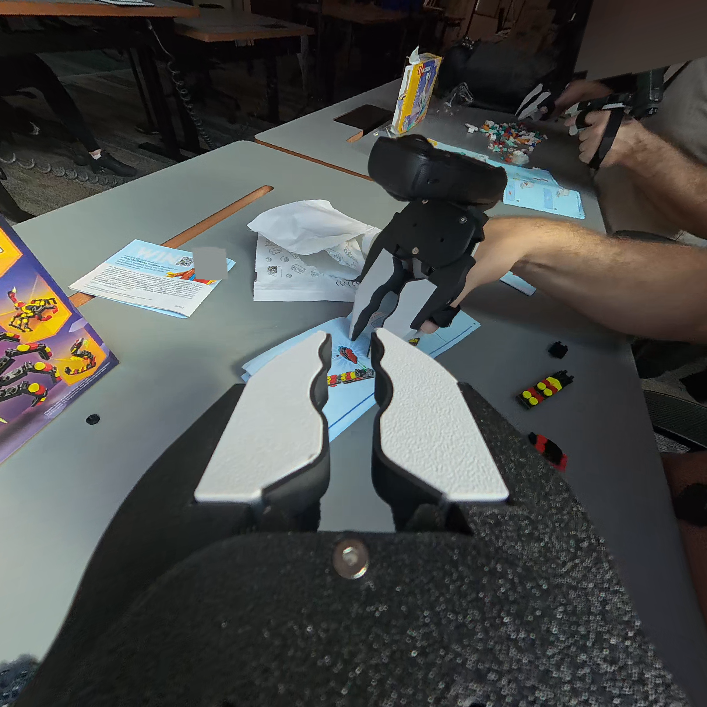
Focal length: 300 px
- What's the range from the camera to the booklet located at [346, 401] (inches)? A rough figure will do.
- 11in
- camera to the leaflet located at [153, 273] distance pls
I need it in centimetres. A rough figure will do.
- 34cm
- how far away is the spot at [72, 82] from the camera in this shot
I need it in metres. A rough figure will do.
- 2.76m
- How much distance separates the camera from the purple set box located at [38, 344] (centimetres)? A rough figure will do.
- 20cm
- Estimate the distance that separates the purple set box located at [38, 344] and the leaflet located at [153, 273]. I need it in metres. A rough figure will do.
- 0.17m
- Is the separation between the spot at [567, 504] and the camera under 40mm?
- no
